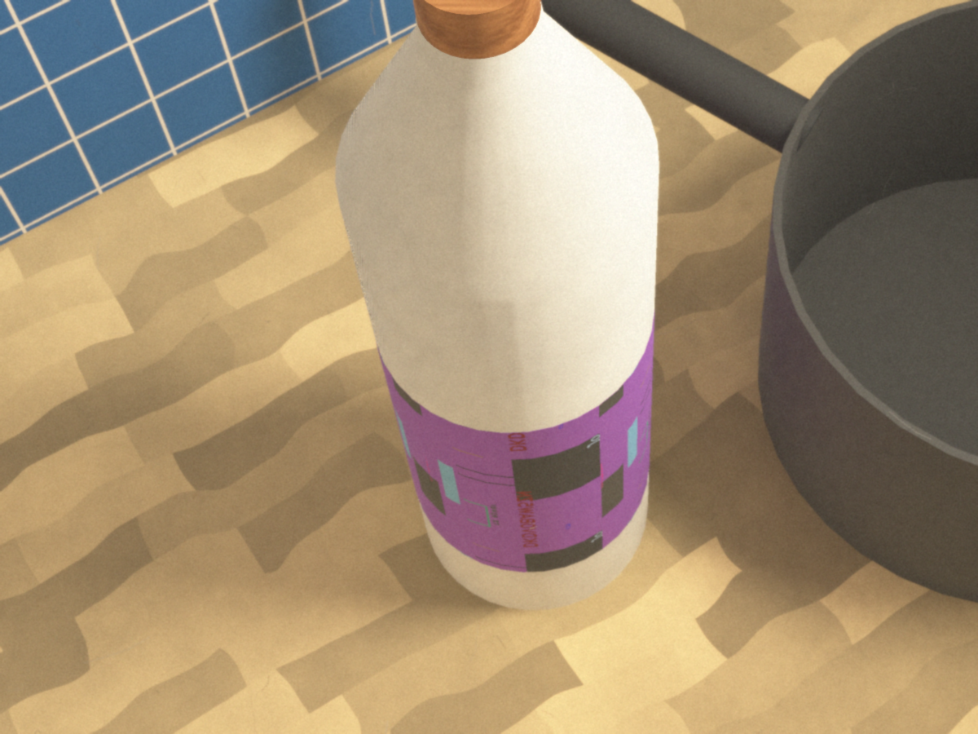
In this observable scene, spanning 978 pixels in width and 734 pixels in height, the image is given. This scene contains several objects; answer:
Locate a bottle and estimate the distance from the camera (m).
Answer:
[511, 293], 0.429 m

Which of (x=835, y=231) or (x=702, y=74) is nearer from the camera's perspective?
(x=702, y=74)

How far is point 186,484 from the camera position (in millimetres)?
670

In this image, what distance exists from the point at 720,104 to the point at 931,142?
0.13 metres

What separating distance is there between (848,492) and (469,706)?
0.527 ft

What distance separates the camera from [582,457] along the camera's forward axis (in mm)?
525

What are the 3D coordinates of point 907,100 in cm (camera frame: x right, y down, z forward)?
(16.4, -10.4, 65.0)

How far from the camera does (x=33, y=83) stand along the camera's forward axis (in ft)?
2.19

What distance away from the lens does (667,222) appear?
713 millimetres

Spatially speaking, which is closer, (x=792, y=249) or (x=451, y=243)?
(x=451, y=243)

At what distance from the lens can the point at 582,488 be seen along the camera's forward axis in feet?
1.79

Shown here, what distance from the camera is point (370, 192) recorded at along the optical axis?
432 mm

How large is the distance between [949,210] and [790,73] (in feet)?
0.32

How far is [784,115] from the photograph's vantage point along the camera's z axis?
0.59m

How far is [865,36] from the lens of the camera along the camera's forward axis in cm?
75.2

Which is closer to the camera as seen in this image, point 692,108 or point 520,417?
point 520,417

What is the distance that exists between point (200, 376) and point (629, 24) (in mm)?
232

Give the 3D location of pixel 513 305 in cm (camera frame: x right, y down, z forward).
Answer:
(0.6, -1.6, 43.2)
